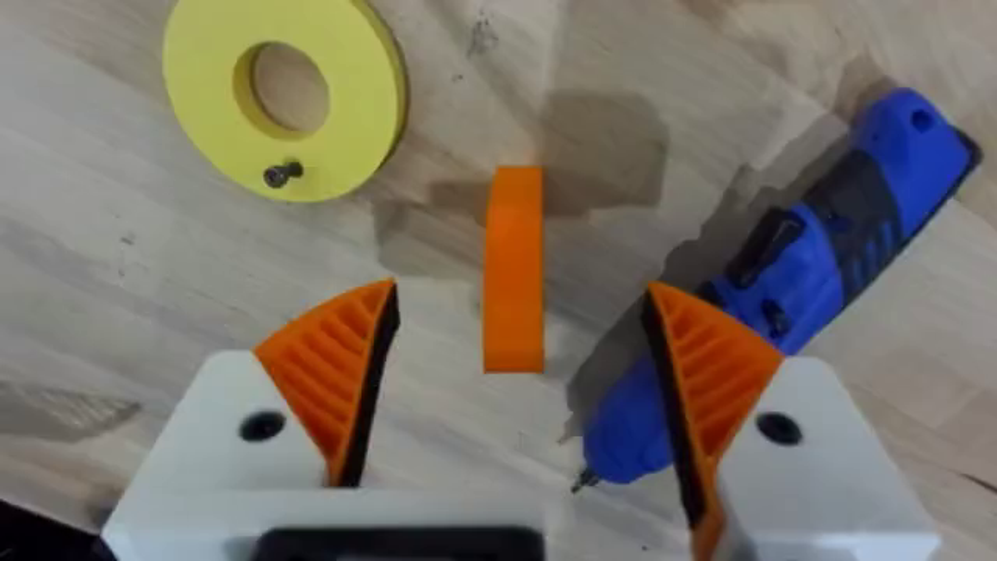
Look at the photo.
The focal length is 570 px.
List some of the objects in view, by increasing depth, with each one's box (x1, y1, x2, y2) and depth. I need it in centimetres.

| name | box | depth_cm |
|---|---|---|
| orange rectangular block | [483, 167, 544, 372] | 18.5 |
| yellow ring | [164, 0, 407, 203] | 20.9 |
| blue electric screwdriver | [572, 89, 981, 492] | 21.6 |
| small metal screw | [263, 161, 304, 189] | 21.7 |

